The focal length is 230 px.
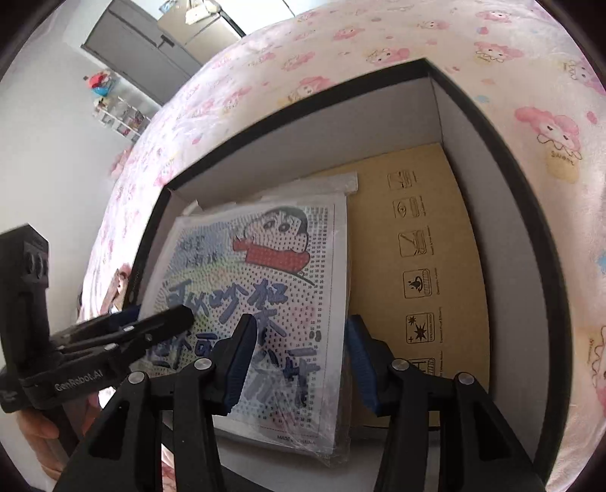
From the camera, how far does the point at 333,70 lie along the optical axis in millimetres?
303

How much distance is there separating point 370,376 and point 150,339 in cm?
12.6

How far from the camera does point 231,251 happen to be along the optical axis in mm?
170

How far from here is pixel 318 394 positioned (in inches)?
4.20

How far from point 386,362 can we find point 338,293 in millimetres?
57

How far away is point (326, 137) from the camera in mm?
174

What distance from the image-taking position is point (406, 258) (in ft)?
0.483

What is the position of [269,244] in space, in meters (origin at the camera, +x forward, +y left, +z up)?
(0.161, 0.021, 0.010)

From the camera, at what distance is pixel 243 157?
0.655ft

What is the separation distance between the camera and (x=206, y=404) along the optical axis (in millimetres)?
62

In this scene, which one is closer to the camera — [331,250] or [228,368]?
[228,368]

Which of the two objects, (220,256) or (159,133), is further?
(159,133)

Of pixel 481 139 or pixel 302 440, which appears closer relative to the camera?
pixel 481 139

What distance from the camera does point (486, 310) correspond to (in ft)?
0.351

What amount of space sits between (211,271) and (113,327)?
4.34 inches

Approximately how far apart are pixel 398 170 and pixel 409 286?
0.101 meters

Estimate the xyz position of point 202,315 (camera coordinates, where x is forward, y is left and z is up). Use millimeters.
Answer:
(151, 68, -40)

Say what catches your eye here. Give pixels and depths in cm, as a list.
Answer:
- brown cardboard sheet (424,242): 14.4 cm
- plastic-wrapped cartoon bead-art kit (265,280): 14.9 cm
